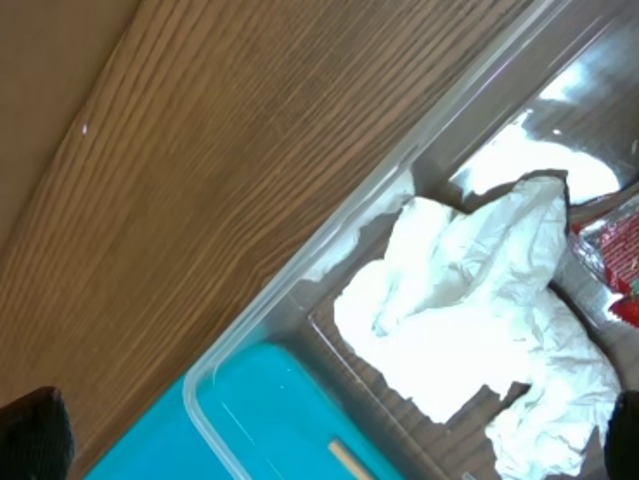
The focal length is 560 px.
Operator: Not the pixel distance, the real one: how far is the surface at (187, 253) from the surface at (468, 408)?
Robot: I'd say 19.5cm.
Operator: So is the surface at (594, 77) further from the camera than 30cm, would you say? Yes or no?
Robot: No.
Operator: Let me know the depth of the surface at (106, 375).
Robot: It's 43.6cm away.
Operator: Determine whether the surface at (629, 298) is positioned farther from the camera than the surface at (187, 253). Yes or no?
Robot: No.
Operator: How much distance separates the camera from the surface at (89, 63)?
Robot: Around 34.8cm.
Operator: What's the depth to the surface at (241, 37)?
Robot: Somewhere near 30.9cm.
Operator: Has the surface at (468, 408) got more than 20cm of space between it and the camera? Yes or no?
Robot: Yes.
